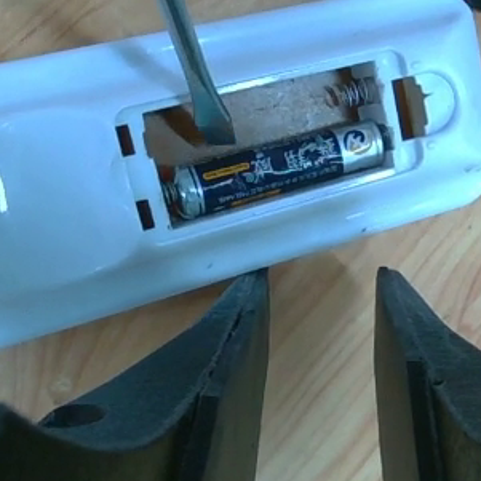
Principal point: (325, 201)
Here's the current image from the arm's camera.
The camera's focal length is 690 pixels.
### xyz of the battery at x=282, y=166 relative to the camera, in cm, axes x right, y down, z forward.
[-0.8, -0.7, 13.4]

